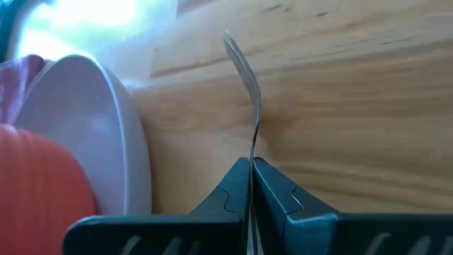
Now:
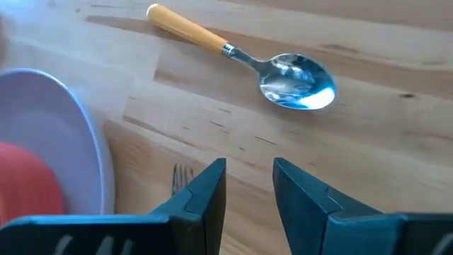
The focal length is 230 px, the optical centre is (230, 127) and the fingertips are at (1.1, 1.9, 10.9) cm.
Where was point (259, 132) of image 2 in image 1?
out of view
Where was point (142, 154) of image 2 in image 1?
[177, 105]
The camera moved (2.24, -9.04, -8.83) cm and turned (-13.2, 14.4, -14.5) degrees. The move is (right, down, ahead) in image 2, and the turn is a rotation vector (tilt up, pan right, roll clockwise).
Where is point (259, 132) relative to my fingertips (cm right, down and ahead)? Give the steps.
Same point in image 1: out of view, so can't triangulate
Estimated depth ≈ 19.4 cm
Right of the camera = (x − centre x) × depth ÷ focal length = (259 − 230) × 19.4 ÷ 230 = 2.4 cm
Down from the camera = (y − centre y) × depth ÷ focal length = (132 − 127) × 19.4 ÷ 230 = 0.4 cm
Offset = (right, down, depth) − fingertips = (2.4, 0.4, 19.4) − (1.1, 1.9, 10.9) = (1.3, -1.5, 8.5) cm
Between the fingers? no
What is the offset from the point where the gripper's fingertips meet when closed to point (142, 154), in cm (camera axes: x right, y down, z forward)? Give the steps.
Same point in image 1: (177, 105)
Lens distortion: small
Without the rotation = (177, 105) rotated by (13.2, -14.4, 14.5) degrees = (122, 22)
Disparity in y = 22 − 154 = -132 px
Pixels from centre = 22 − 127 = -105 px
Depth = (focal length × move down − pixels from centre × move ahead) ÷ disparity = (230 × (-9.04) − (-105) × (-8.83)) ÷ (-132) = (-2079.2 − 927.15) ÷ (-132) = -3006.35 ÷ (-132) = 22.8 cm
Right of the camera = (x − centre x) × depth ÷ focal length = (142 − 230) × 22.8 ÷ 230 = -8.7 cm
Down from the camera = (y − centre y) × depth ÷ focal length = (154 − 127) × 22.8 ÷ 230 = 2.7 cm
Offset = (right, down, depth) − fingertips = (-8.7, 2.7, 22.8) − (1.1, 1.9, 10.9) = (-9.8, 0.8, 11.9) cm
Between the fingers? no
